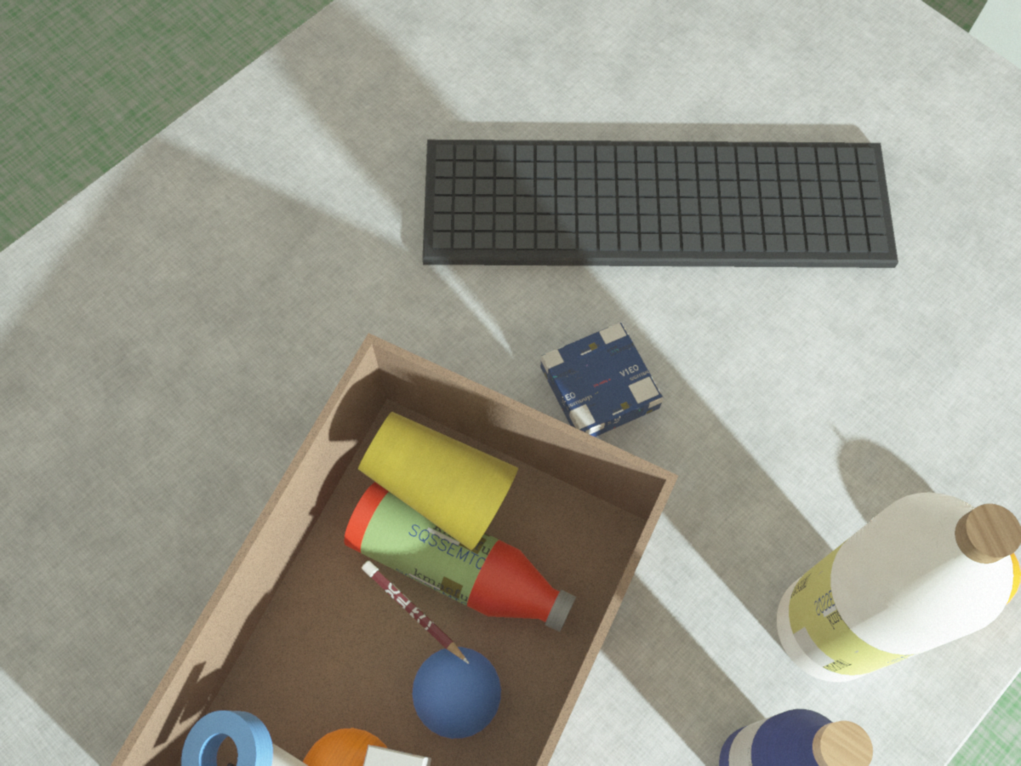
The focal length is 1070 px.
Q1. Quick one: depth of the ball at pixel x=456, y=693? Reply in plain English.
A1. The photo places the ball at pixel x=456, y=693 at a depth of 77.9 cm.

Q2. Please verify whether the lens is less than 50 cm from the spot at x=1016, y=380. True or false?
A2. False

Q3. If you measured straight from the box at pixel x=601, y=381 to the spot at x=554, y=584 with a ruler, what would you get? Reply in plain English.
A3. As the crow flies, the box at pixel x=601, y=381 to the spot at x=554, y=584 is 17.5 cm.

